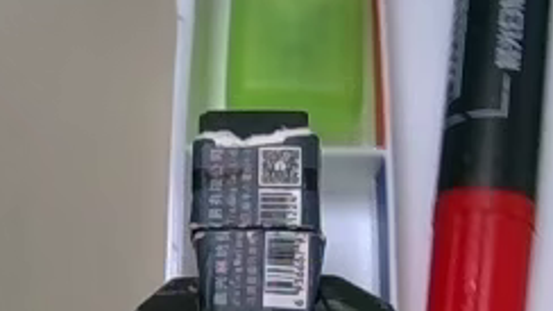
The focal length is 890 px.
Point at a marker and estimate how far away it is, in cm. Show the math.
Location: (483, 219)
Endpoints: (450, 78), (543, 84)
Apparent size = √((543 − 450)² + (84 − 78)²) = 93 px
True size ≈ 1.6 cm
Distance = focal length × true size / apparent size = 890 × 1.6 / 93 = 15.3 cm
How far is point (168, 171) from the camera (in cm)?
17.3
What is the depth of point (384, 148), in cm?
16.1
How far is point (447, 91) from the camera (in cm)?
16.6
